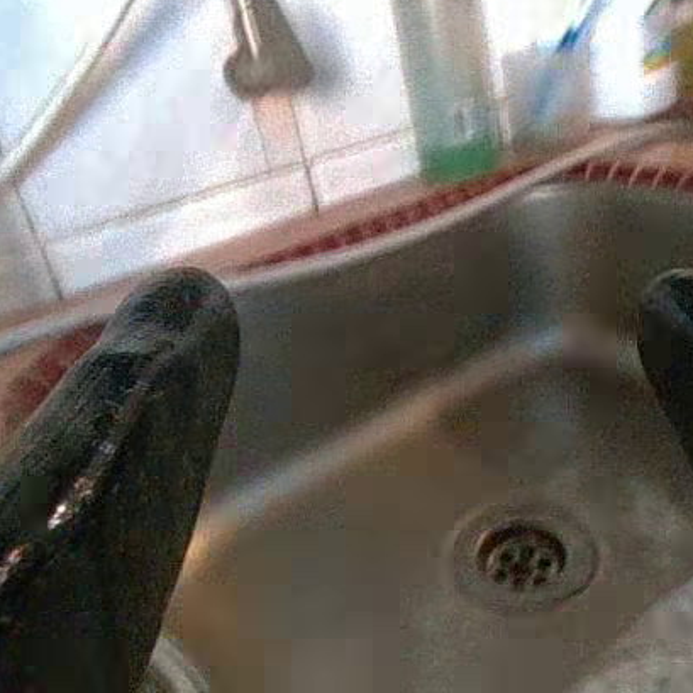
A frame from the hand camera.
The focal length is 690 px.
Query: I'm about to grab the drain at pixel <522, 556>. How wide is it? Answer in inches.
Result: 3.1 in
